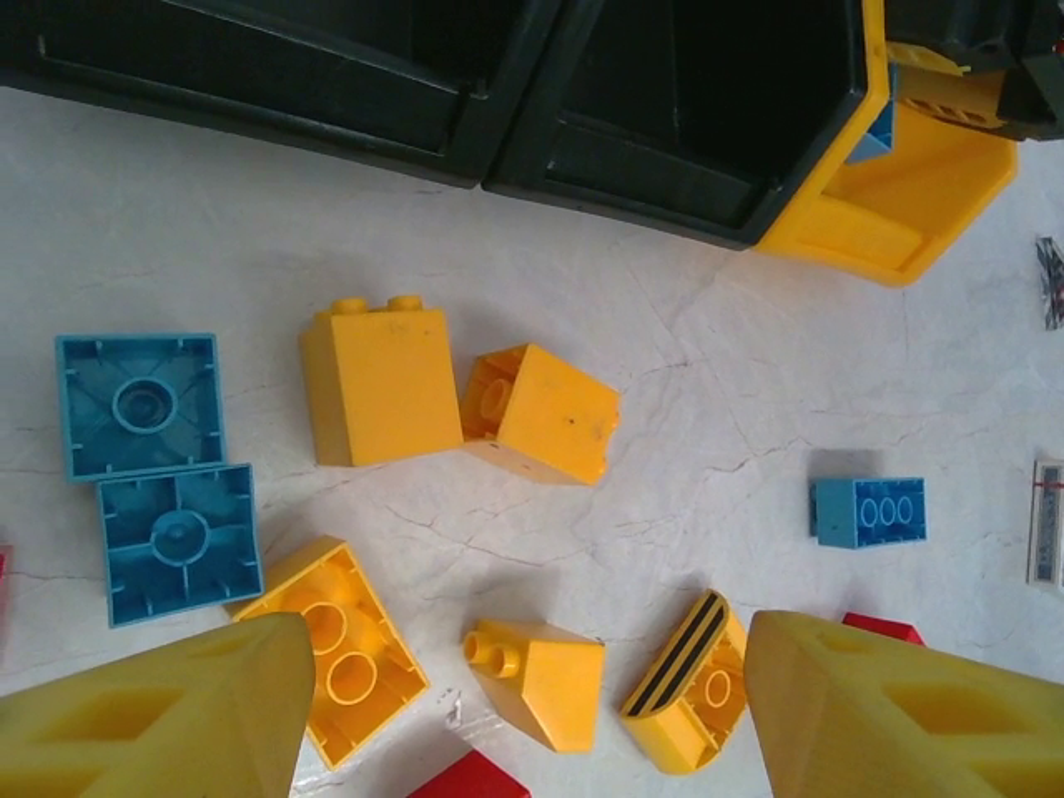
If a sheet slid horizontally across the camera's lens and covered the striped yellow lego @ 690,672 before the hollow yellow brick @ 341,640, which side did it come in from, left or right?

Right

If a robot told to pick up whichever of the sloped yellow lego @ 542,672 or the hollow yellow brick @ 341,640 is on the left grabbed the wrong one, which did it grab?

The sloped yellow lego

